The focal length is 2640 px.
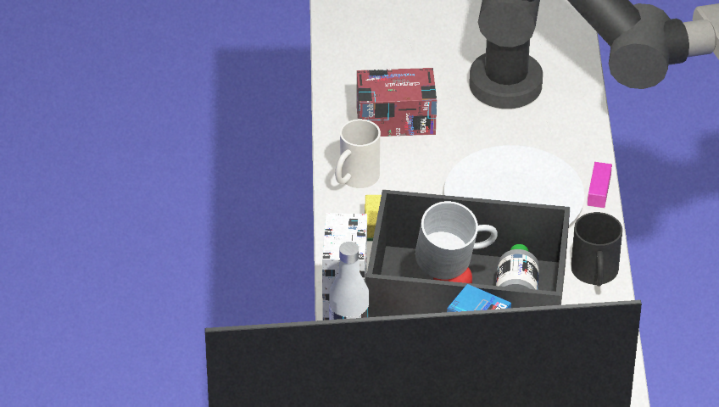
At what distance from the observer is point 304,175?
5.448 m

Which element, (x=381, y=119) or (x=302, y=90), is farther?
(x=302, y=90)

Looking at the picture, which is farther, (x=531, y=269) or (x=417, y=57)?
(x=417, y=57)

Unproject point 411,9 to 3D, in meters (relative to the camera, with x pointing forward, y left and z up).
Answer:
(4.722, -0.093, 0.347)

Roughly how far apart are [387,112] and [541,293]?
0.548 m

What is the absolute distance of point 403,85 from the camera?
445.0 centimetres

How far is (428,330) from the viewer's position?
11.520 feet

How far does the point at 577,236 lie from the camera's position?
13.690 feet

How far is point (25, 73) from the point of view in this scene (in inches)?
223.69

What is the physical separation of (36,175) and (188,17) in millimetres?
590

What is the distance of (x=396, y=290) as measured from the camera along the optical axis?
4.069 metres

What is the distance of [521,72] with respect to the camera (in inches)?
177.60

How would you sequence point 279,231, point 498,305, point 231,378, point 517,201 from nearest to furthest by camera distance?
point 231,378
point 498,305
point 517,201
point 279,231

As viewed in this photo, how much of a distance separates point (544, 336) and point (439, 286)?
528 millimetres

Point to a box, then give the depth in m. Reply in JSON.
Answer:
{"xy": [398, 100], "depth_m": 4.421}

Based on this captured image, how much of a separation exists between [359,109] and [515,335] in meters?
0.988

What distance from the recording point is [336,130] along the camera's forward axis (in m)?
4.485

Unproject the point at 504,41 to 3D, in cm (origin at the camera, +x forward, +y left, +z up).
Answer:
(443.5, -24.3, 27.1)
